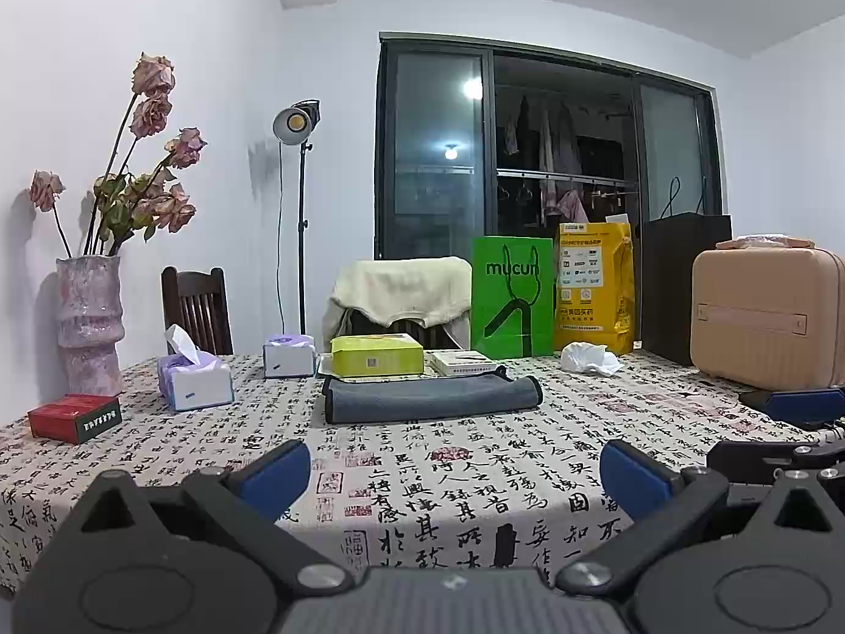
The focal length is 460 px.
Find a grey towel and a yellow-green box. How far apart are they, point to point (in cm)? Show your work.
Grey towel: at (484, 394), depth: about 59.5 cm
Yellow-green box: at (359, 355), depth: about 81.0 cm
Difference across the image: about 21.5 cm
Depth difference = 81.0 - 59.5 = 21.5 cm
Distance = sqrt(difference across the image^2 + depth difference^2) = sqrt(21.5^2 + 21.5^2) = 30.4 cm
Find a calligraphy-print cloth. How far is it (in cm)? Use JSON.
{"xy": [494, 490], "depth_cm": 37.5}
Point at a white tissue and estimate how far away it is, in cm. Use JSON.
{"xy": [579, 358], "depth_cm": 83.5}
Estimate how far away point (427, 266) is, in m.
1.818
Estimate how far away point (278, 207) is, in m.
2.010
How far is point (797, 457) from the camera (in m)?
0.137
